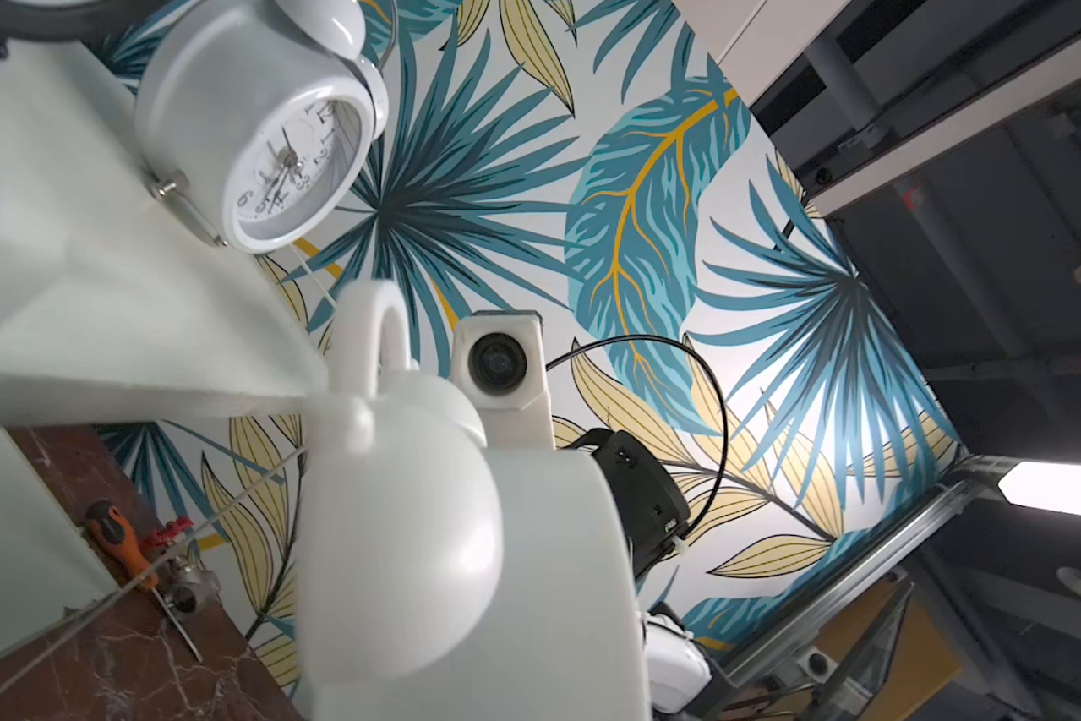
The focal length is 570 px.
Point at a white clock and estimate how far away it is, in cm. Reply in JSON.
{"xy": [261, 104], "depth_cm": 19.6}
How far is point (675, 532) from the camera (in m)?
0.295
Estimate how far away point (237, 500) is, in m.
0.774
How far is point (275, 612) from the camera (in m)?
0.787
